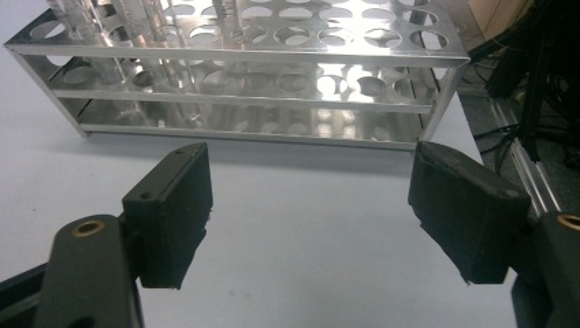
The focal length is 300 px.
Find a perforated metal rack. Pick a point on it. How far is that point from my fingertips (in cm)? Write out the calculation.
Where the fingertips would meet: pixel (313, 181), depth: about 11.2 cm
Perforated metal rack: pixel (226, 78), depth: about 17.2 cm
Forward = object depth - fingertip depth = 17.2 - 11.2 = 6.0 cm
Right of the fingertips: about -4.5 cm
Down from the fingertips: about -5.6 cm
Total distance = sqrt(forward^2 + right^2 + down^2) = sqrt(6.0^2 + (-4.5)^2 + (-5.6)^2) = 9.4 cm
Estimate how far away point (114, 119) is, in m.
0.208
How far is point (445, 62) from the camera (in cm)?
14.4
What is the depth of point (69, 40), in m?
0.162
